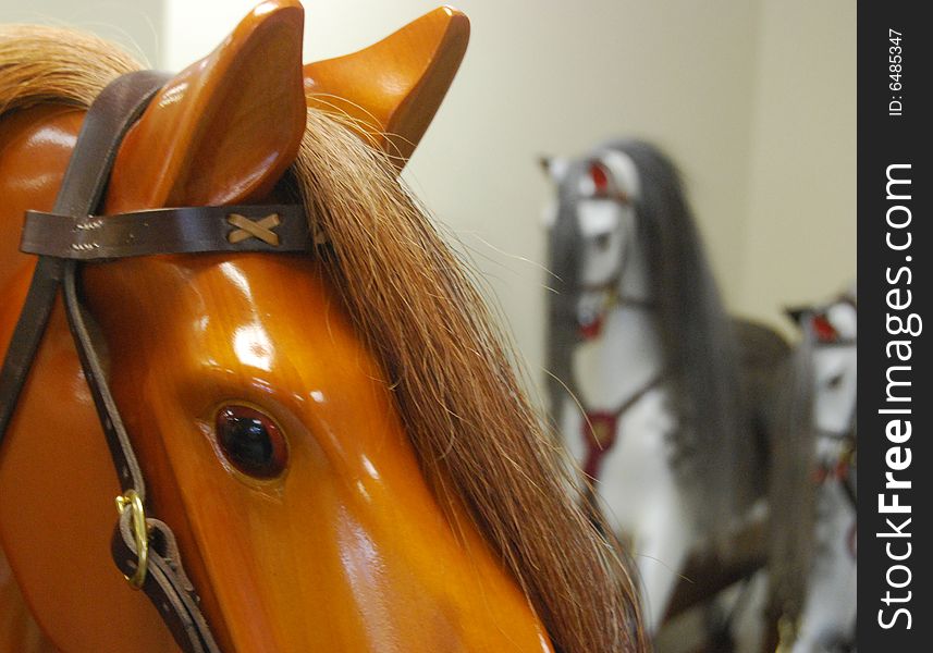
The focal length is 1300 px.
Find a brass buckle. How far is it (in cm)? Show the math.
Position in the image: (137, 534)
Edges: (131, 490), (142, 587)
Apparent span = sqrt((142 - 131)^2 + (587 - 490)^2) = 98 px
Real span: about 3.1 cm
Depth = focal length * real span / apparent span = 1300 * 3.1 / 98 = 41.1 cm
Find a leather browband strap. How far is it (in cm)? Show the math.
Position in the image: (163, 233)
Edges: (22, 237), (307, 226)
Apparent span = sqrt((307 - 22)^2 + (237 - 226)^2) = 285 px
Real span: about 9.4 cm
Depth = focal length * real span / apparent span = 1300 * 9.4 / 285 = 42.9 cm
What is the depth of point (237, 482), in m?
0.415
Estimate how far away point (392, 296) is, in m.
0.430
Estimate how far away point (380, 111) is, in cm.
48.3
